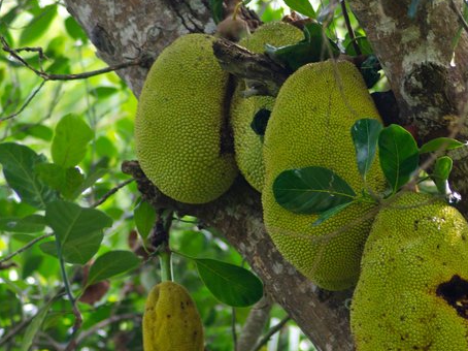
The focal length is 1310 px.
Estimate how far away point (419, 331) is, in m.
1.75
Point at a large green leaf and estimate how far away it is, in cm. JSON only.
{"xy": [311, 190], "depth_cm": 188.8}
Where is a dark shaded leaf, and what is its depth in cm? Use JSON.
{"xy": [230, 282], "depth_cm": 235.0}
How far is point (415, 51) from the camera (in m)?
2.00
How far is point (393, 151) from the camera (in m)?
1.88
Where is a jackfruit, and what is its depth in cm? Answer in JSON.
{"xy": [419, 324], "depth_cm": 175.3}
